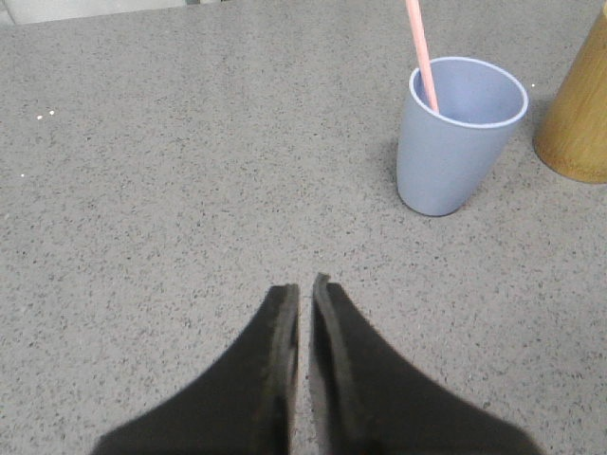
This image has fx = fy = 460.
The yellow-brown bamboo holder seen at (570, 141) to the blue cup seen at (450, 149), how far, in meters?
0.154 meters
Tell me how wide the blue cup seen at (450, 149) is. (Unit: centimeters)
7.2 centimeters
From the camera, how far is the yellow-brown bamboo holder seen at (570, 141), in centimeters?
39.3 centimeters
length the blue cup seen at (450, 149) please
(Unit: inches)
4.6 inches
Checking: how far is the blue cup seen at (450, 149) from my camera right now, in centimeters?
30.7 centimeters
